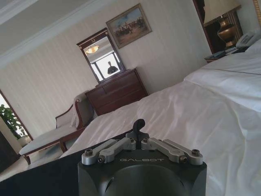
distance from camera to the spot at (30, 144) ... 3.53 metres
camera range to the spot at (98, 76) ... 3.62 metres
measured depth of the spot at (176, 83) ... 3.53 metres
the spot at (238, 150) distance from lens ... 0.49 metres
camera-to-spot at (146, 99) distance ... 1.58 metres
the spot at (138, 60) camera range ... 3.52 metres
